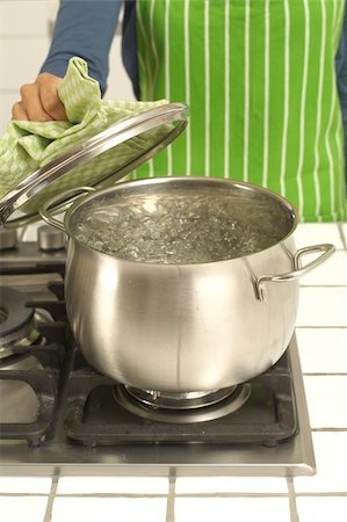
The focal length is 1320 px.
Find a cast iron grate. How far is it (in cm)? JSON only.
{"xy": [137, 429], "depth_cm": 133.7}
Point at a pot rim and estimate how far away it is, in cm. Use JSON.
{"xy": [171, 181], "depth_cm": 150.2}
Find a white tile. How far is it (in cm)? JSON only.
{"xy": [113, 485], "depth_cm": 129.9}
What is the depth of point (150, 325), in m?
1.28
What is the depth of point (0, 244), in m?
1.78
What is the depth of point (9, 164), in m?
1.45
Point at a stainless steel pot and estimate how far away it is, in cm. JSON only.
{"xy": [185, 301], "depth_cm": 126.6}
